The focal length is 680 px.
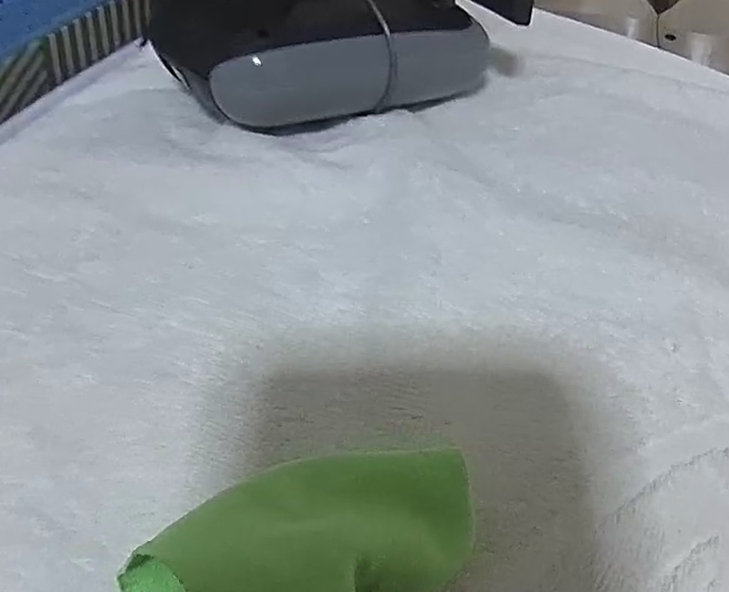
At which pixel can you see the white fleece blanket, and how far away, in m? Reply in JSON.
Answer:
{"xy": [395, 266], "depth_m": 0.208}

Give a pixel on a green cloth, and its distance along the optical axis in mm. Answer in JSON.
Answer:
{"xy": [318, 553], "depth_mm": 109}

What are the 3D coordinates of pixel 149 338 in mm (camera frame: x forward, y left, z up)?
(187, 61, -11)

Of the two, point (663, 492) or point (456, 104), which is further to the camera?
point (456, 104)

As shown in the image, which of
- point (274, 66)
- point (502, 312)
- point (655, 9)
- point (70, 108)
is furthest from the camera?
point (655, 9)

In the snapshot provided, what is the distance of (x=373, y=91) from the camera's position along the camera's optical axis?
0.27 metres

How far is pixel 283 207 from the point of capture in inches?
9.17

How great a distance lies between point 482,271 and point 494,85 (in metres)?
0.14

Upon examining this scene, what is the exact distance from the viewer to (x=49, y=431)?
16.2 cm

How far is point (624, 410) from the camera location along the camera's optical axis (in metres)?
0.17

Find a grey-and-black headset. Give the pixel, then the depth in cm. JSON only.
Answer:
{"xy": [340, 45], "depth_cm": 25.3}

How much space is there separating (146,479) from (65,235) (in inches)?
4.54

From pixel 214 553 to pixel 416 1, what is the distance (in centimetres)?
23.9

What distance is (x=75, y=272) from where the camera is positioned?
0.696 ft

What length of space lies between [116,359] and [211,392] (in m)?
0.03

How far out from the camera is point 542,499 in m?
0.15

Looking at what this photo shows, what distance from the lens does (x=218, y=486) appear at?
15.0 centimetres

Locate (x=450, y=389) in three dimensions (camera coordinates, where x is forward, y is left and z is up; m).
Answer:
(0.172, -0.022, -0.023)

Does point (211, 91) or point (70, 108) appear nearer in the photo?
point (211, 91)

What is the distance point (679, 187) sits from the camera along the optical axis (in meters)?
0.25
